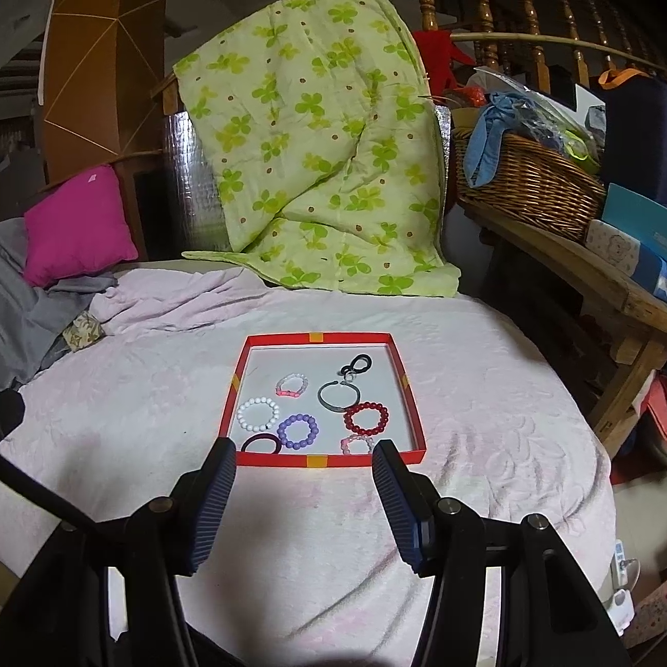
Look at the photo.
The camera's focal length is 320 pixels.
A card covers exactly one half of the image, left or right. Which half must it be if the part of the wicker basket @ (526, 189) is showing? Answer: left
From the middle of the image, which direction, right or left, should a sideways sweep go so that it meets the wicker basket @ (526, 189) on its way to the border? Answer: right
